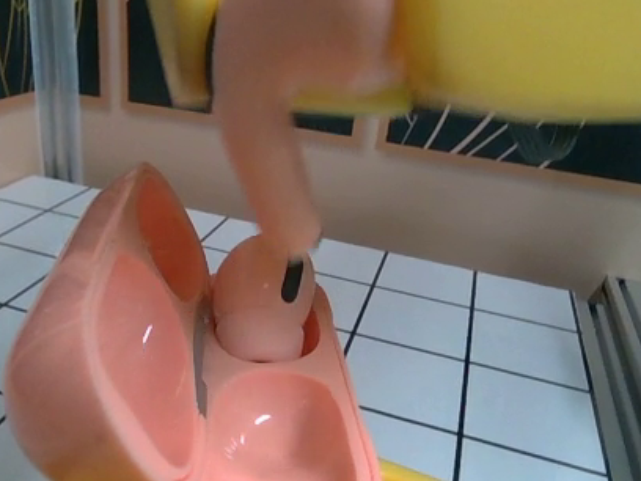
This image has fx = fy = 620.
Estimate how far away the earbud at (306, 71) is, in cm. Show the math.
Real size: about 1.5 cm
Opposite edges: (214, 71), (393, 71)
Size in pixels = 393 - 214 = 179 px
Depth = focal length * real size / size in pixels = 620 * 1.5 / 179 = 5.2 cm
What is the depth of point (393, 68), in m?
0.046
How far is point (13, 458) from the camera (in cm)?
39.7
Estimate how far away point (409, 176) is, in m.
0.747
